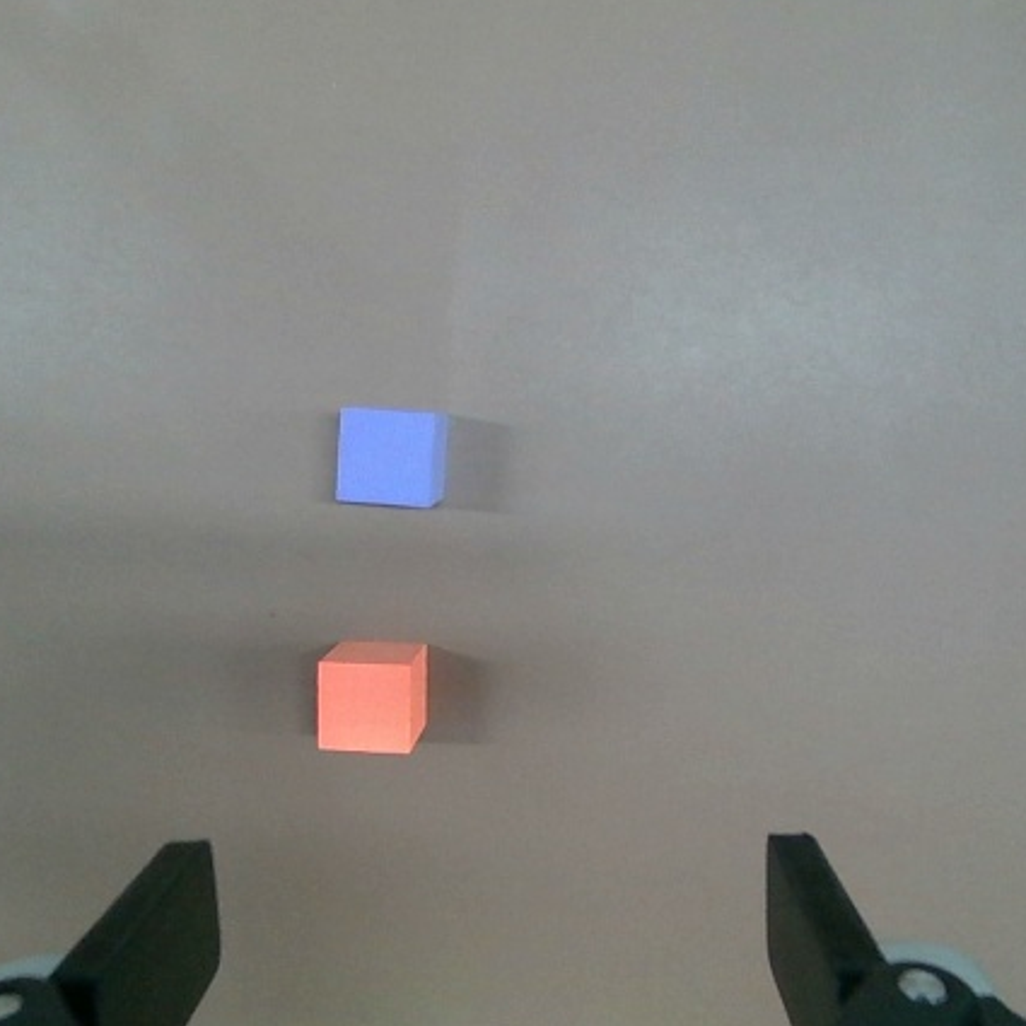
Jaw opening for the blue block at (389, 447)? Probably around 6.9 centimeters.
